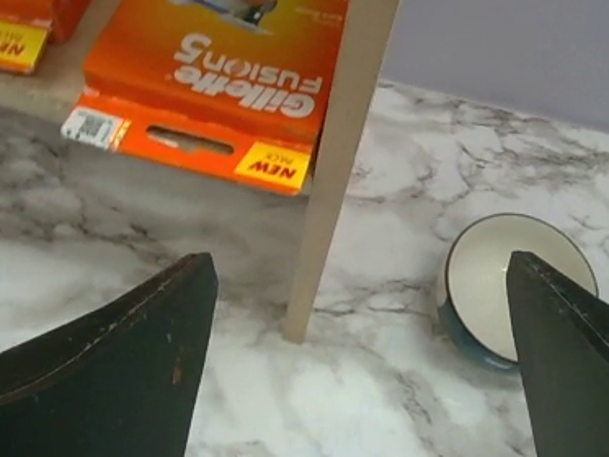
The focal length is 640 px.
In the actual world, the spot at 66,177 is how far from the spot at 573,400? A rough figure will do. Don't use digits.
Forty-eight centimetres
Estimate the distance that separates the spot at 82,350 and the spot at 369,51. A rough figure will do. Don't use digits.
Fourteen centimetres
hey which is further back, the spot at 369,51 or the spot at 573,400
The spot at 369,51
Which is closer to the camera if you compare the spot at 82,350 and the spot at 281,436?
The spot at 82,350
Please give distance of the spot at 244,88 from the spot at 12,93. A rough figure will do. Don't use digits.
Ten centimetres
Between the spot at 244,88 and the spot at 66,177, how much farther out is the latter? A rough figure will do. Don't use digits.
Twenty-four centimetres
